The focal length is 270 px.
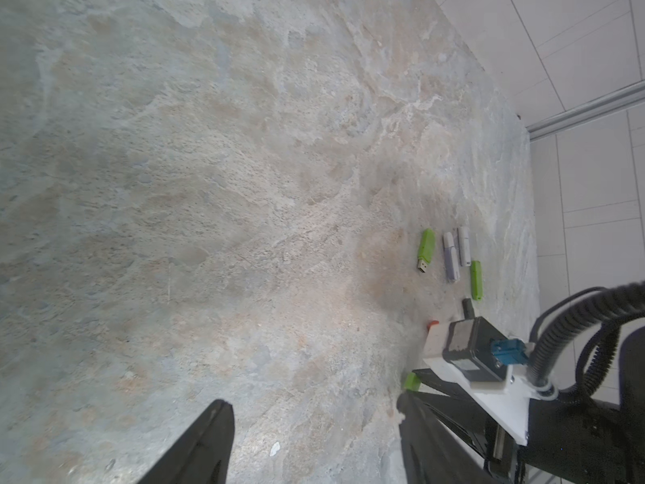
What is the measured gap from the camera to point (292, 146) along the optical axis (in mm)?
229

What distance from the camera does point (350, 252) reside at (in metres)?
0.259

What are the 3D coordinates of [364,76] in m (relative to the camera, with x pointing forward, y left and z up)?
(0.302, -0.046, 0.167)

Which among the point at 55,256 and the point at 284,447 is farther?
the point at 284,447

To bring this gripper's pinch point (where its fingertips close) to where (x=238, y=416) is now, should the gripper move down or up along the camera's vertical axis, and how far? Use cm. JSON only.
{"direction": "down", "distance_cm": 5.4}

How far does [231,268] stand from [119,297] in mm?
63

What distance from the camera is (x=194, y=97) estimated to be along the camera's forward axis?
0.182 metres

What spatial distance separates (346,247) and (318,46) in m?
0.179

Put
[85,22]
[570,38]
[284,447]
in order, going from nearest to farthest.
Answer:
1. [85,22]
2. [284,447]
3. [570,38]

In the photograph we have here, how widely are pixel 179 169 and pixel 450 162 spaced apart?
1.234 feet

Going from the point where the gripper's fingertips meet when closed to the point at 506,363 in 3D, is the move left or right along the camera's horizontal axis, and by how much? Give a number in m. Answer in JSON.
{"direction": "right", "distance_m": 0.124}

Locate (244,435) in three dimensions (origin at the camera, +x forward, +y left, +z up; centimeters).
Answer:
(17.4, 5.2, -12.1)

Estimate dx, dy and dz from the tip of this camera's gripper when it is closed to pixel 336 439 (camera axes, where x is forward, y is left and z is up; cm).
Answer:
(12.7, -1.3, -10.1)

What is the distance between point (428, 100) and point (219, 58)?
0.299m

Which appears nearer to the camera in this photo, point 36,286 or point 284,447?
point 36,286

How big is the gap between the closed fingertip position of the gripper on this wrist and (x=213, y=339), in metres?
0.103

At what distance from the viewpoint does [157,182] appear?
0.533 feet

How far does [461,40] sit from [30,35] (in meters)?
0.576

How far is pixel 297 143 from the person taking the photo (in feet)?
0.764

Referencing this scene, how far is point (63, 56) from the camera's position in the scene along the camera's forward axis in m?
0.143

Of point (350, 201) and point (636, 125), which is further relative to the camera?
point (636, 125)

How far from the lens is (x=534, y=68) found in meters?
0.561

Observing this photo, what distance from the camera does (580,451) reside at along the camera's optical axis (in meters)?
0.181

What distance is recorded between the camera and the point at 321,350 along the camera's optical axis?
0.222 metres

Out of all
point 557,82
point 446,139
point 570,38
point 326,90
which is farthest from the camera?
point 557,82

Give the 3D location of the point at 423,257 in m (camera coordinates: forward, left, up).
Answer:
(0.328, -0.122, -0.018)

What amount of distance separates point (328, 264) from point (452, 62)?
41.7 cm
